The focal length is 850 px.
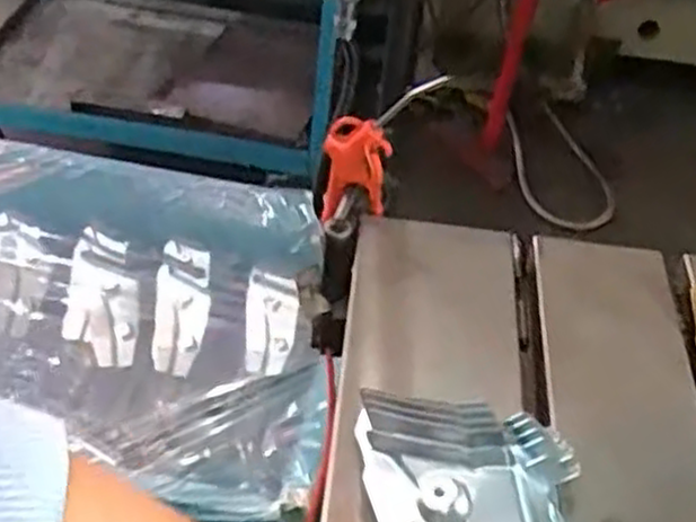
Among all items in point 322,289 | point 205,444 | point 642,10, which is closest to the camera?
point 322,289

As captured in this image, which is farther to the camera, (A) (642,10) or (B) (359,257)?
(A) (642,10)

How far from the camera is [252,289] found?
5.251ft

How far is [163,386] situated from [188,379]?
2.00 inches

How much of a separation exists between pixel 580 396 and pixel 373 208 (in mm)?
282

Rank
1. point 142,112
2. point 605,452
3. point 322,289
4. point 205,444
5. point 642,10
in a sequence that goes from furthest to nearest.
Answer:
point 642,10 > point 142,112 > point 205,444 > point 322,289 > point 605,452

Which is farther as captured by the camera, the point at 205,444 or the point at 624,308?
the point at 205,444

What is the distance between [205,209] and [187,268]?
12.8 cm

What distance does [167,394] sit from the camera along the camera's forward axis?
1536mm

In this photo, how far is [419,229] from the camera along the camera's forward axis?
820 mm

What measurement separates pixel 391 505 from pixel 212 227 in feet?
3.964

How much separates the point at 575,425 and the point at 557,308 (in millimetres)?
137

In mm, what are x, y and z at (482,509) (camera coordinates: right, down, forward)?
(90, 167, 566)

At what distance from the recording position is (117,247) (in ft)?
5.538

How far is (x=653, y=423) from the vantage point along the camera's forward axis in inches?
27.27

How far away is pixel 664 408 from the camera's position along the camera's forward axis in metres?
0.705

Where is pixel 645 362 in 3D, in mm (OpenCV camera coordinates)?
(262, 89, 740)

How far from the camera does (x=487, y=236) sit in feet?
2.686

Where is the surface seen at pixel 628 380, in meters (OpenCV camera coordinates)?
(0.244, 0.104, 0.731)

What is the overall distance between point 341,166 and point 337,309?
14.3 cm

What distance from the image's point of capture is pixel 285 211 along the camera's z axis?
1.709 metres

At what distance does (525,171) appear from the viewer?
2630 mm

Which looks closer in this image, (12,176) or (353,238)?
(353,238)
